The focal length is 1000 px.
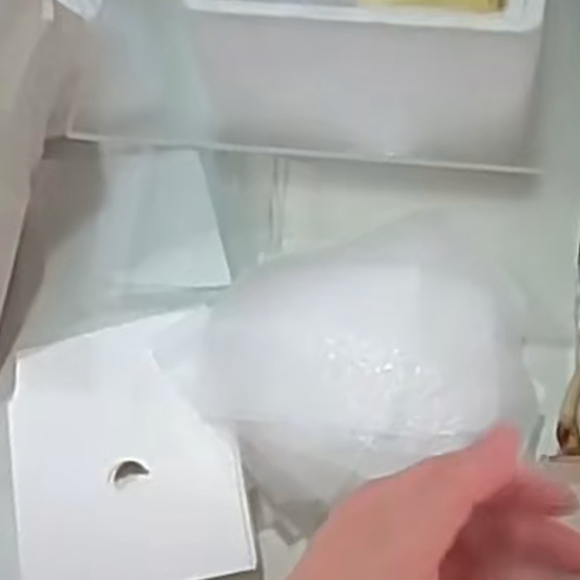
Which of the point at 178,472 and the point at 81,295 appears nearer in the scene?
the point at 178,472

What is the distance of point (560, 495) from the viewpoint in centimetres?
36.0

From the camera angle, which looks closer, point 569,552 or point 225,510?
point 569,552

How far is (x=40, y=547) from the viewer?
0.440 meters

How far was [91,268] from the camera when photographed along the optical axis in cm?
53.1

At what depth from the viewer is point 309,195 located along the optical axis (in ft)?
1.779

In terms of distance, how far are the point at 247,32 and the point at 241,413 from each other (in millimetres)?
182

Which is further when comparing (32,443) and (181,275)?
(181,275)

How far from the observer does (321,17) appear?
1.544 feet

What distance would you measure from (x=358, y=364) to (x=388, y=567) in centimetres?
13.7

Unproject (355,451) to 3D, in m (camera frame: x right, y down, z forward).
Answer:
(0.028, 0.070, 0.430)

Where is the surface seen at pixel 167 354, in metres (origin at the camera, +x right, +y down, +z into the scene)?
(-0.055, 0.030, 0.464)

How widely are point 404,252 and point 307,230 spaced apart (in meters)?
0.087

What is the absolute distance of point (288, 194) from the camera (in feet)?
1.778

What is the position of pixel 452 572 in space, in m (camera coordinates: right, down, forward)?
(0.061, 0.106, 0.365)

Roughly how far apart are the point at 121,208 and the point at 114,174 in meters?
0.021

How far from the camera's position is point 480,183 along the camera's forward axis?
1.754 ft

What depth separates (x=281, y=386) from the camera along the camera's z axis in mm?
448

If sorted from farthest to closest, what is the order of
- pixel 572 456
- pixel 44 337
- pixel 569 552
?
1. pixel 44 337
2. pixel 572 456
3. pixel 569 552

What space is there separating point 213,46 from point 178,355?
152 mm

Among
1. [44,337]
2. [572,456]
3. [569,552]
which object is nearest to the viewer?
[569,552]

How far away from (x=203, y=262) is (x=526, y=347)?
171 mm

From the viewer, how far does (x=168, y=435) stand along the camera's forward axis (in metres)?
0.454
